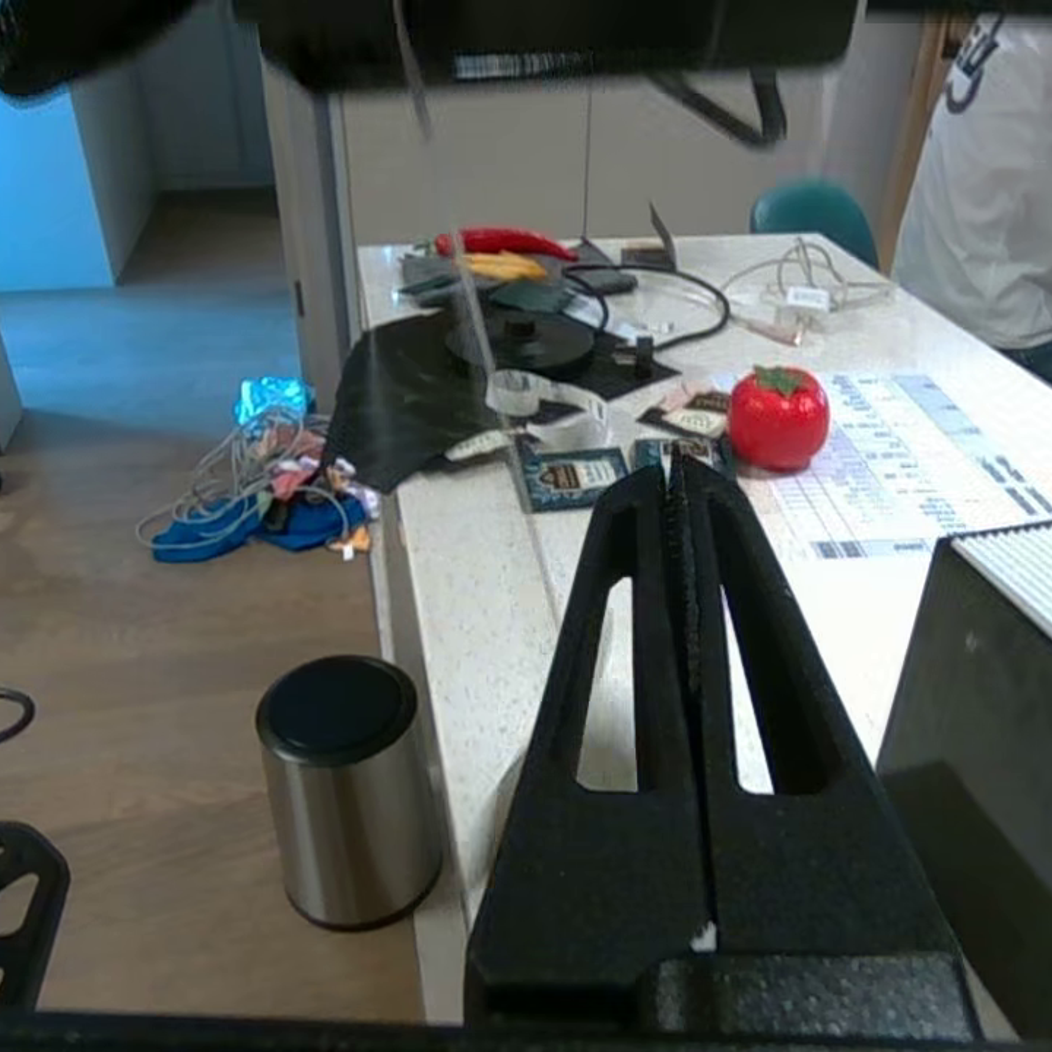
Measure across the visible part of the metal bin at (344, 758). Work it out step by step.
Physical size ≈ 38.2 cm
Endpoints: (326, 656), (375, 926)
Apparent size = √((375 - 326)² + (926 - 656)²) = 274 px
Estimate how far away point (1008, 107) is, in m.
1.218
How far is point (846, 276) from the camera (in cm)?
114.9
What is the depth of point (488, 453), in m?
0.747
